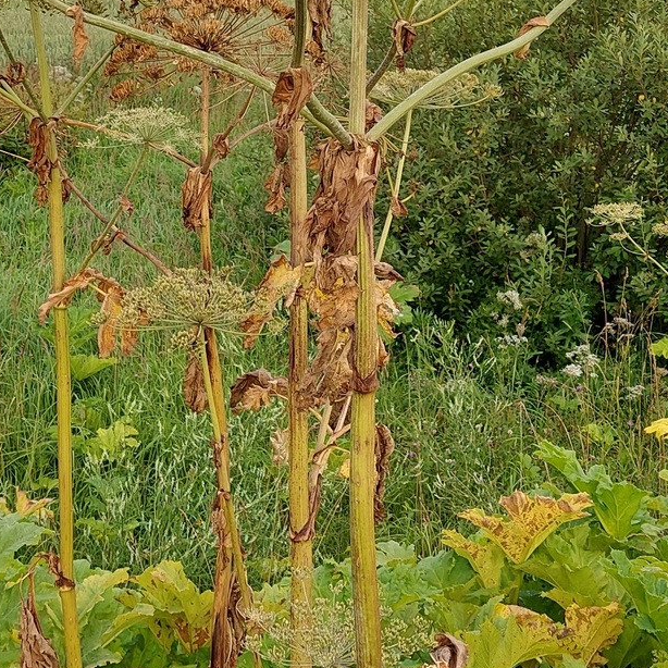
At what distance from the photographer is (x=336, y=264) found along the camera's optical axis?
1440 millimetres

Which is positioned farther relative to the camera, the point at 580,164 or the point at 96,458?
the point at 580,164

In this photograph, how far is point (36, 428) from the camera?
4.66m

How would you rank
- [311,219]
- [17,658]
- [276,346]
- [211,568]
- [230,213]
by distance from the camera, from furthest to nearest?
[230,213]
[276,346]
[211,568]
[17,658]
[311,219]

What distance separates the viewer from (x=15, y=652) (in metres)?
2.27

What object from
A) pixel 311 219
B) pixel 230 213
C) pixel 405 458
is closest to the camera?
pixel 311 219

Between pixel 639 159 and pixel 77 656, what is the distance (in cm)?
495

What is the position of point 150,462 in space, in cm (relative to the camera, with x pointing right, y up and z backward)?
(-78, -54, -476)

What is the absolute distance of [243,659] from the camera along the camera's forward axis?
2332 mm

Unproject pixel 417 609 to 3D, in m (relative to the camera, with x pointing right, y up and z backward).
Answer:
(0.17, -0.56, -2.34)

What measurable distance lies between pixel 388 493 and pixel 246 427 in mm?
793

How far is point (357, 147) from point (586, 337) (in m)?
4.47

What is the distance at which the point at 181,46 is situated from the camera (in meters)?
1.40

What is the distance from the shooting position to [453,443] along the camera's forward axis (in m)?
4.65

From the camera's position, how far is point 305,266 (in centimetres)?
147

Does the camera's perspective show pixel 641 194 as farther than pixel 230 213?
No

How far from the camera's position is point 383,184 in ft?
19.1

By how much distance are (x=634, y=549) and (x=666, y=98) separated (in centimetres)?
374

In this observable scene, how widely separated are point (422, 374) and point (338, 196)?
400 centimetres

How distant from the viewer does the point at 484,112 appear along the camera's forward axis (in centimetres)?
609

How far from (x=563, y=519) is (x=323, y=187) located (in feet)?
4.48

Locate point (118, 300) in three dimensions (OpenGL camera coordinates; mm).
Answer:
(-351, 55, -1783)

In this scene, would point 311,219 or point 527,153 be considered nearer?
point 311,219
